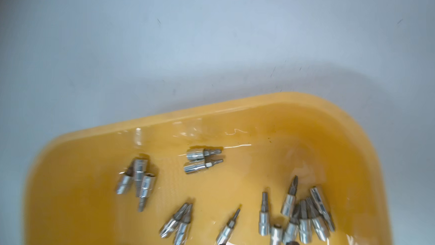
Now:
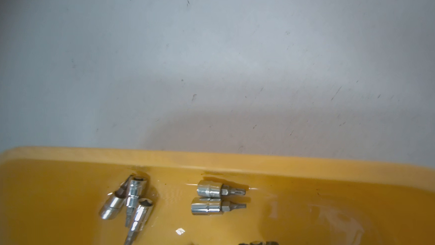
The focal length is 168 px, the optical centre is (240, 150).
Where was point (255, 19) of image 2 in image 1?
[211, 27]
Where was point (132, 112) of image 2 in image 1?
[128, 111]
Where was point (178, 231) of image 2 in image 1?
[177, 191]
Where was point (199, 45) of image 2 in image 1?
[172, 52]
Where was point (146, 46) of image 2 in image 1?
[131, 58]
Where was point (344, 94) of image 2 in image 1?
[278, 71]
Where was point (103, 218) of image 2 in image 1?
[119, 193]
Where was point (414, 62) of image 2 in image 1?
[319, 42]
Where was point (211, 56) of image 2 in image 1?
[182, 58]
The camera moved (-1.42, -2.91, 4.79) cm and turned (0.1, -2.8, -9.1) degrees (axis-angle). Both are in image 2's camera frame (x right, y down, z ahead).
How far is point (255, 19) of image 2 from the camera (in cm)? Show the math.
Same point in image 1: (211, 27)
Lens distortion: small, but non-square pixels can throw off triangulation
Depth ≈ 13.0 cm
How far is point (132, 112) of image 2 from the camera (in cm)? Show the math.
Same point in image 1: (128, 111)
Lens distortion: small
Without the rotation = (128, 111) rotated by (-0.1, 2.8, 9.1) degrees = (147, 96)
Parallax in y = 96 − 112 = -16 px
Pixels from centre = 96 − 150 = -54 px
Depth = (focal length × move down − pixels from centre × move ahead) ÷ parallax = (168 × (-2.91) − (-54) × 4.79) ÷ (-16) = (-488.88 − (-258.66)) ÷ (-16) = -230.22 ÷ (-16) = 14.4 cm
